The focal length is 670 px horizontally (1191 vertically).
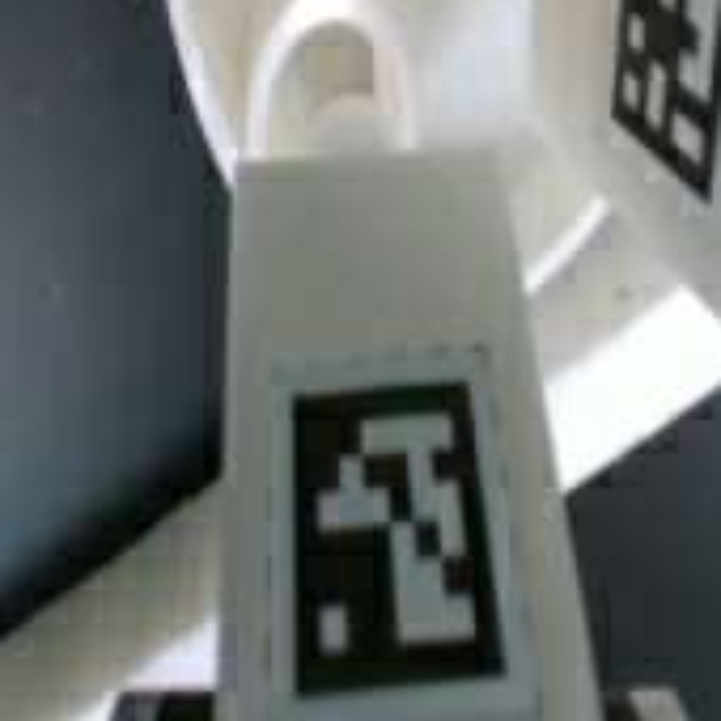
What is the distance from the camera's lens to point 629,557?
21.7 cm

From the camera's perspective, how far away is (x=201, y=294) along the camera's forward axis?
166 millimetres

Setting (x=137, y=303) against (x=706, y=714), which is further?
(x=706, y=714)

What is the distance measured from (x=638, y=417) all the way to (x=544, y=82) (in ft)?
0.200

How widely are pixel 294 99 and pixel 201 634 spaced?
7.6 centimetres

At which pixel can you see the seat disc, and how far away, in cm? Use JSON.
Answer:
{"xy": [460, 23], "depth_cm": 14.6}

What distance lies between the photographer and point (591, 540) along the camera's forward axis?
0.212 m

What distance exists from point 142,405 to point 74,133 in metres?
0.043

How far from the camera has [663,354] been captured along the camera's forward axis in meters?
0.154

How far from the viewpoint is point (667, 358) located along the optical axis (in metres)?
0.154

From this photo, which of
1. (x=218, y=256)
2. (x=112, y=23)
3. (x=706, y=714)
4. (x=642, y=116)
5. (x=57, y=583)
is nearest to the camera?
(x=642, y=116)

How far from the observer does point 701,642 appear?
0.235m

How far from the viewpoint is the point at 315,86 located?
0.147 m

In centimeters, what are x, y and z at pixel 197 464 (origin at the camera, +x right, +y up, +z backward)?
(-4.5, -1.6, -18.2)

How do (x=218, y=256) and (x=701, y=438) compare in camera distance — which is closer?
(x=218, y=256)

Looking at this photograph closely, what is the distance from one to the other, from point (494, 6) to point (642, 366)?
57mm

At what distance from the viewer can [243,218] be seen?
8.1 cm

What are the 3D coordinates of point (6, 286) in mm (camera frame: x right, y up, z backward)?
(-84, 10, -158)

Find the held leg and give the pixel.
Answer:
(375, 379)
